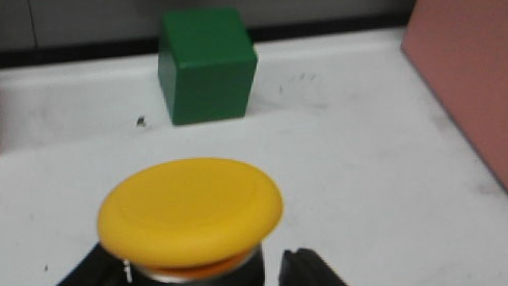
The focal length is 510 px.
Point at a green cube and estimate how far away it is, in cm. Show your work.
Position in the image: (208, 58)
Edges: (203, 9), (212, 119)
Span in the image = sqrt((212 - 203)**2 + (119 - 9)**2) = 110 px
True span ~ 6.7 cm
Depth = focal length * true span / span in the image = 510 * 6.7 / 110 = 31.1 cm
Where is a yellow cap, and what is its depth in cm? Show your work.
Position in the image: (187, 213)
Edges: (98, 228), (281, 197)
Span in the image = sqrt((281 - 98)**2 + (228 - 197)**2) = 186 px
True span ~ 3.8 cm
Depth = focal length * true span / span in the image = 510 * 3.8 / 186 = 10.4 cm
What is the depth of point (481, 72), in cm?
31.6
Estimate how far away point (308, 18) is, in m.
0.381
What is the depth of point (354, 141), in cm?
33.2
